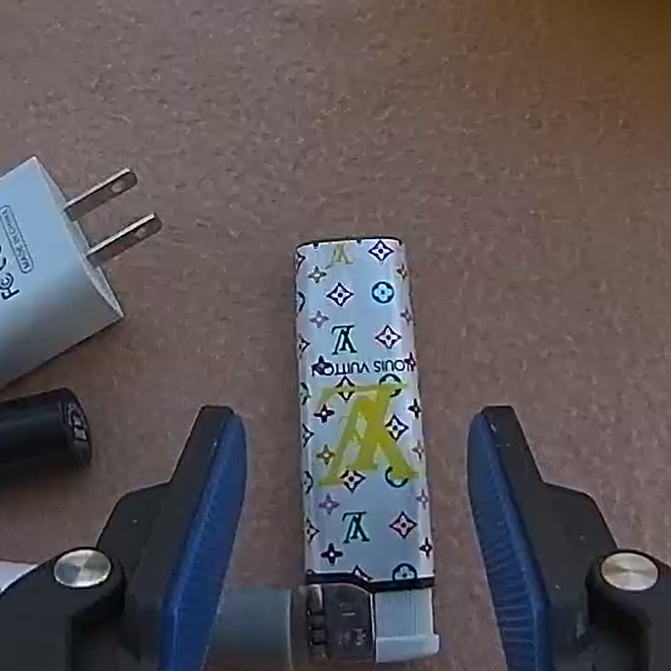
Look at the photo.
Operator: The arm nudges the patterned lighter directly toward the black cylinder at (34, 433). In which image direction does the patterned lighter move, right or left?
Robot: left
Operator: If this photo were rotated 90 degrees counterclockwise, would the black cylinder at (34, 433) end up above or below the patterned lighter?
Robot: below
